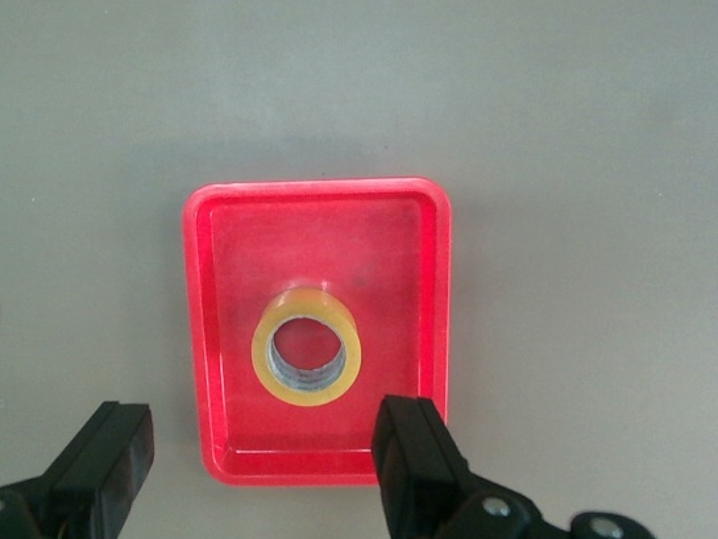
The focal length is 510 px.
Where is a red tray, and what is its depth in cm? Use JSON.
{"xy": [365, 240], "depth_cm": 53.6}
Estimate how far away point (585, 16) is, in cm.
48.7
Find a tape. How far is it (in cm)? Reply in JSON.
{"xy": [303, 388], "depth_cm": 52.6}
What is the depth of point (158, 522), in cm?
61.1
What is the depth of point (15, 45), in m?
0.516
